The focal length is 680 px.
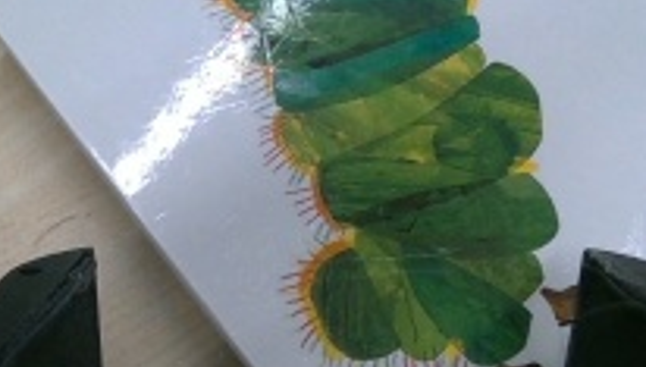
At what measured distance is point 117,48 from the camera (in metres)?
0.133

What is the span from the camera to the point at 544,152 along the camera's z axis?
0.423 feet

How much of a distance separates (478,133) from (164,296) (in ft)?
0.217

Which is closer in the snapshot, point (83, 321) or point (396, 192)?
point (83, 321)

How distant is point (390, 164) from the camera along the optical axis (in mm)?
127

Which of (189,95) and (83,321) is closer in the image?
(83,321)

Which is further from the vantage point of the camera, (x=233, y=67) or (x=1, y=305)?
(x=233, y=67)

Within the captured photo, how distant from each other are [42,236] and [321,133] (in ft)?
0.188

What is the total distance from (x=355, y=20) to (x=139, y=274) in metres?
0.064

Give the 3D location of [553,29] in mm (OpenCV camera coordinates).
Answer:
(44, -29, 138)

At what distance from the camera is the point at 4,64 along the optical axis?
5.72 inches

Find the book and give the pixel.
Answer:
(622, 89)

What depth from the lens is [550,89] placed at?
5.25 inches

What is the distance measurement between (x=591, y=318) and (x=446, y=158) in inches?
1.72

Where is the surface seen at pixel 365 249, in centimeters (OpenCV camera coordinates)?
(0.7, 1.2, 12.2)

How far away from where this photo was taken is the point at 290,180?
12.5 cm

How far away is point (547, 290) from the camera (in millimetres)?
119

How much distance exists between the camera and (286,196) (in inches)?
4.88
